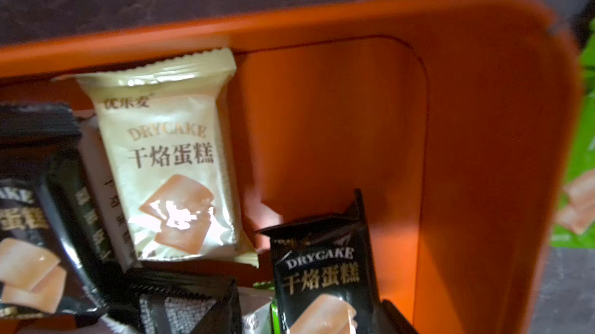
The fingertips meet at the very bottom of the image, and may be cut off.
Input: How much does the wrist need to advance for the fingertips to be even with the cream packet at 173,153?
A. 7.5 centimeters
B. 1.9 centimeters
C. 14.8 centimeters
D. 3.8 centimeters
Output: B
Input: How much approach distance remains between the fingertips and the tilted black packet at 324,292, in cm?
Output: 0.6 centimeters
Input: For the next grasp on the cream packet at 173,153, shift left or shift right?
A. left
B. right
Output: A
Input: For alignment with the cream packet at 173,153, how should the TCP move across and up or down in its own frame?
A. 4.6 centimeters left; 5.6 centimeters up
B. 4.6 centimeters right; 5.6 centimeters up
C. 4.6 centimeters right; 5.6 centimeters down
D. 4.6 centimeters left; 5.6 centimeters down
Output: A
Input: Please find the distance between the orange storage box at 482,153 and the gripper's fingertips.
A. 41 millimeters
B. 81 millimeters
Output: B
